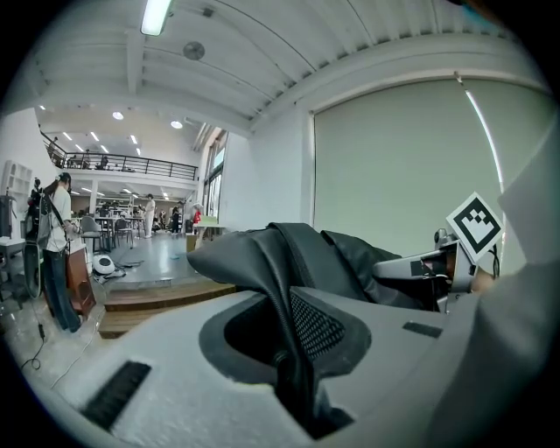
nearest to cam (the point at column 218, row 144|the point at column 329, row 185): point at column 329, row 185
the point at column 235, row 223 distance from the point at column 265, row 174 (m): 1.07
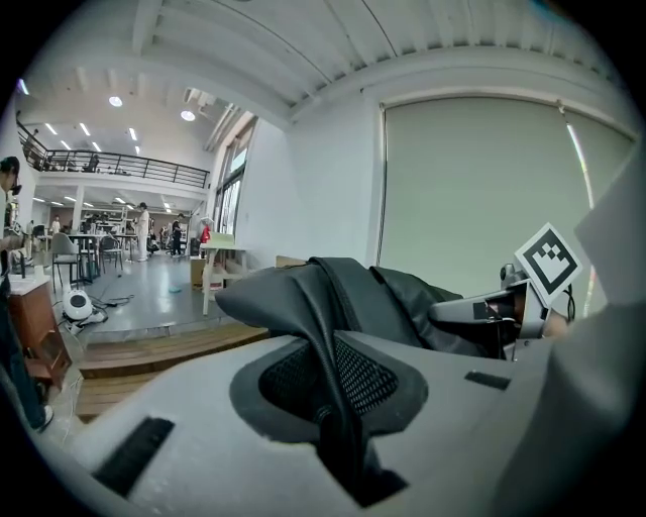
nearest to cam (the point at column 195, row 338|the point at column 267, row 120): point at column 195, row 338
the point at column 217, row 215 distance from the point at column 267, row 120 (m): 3.94
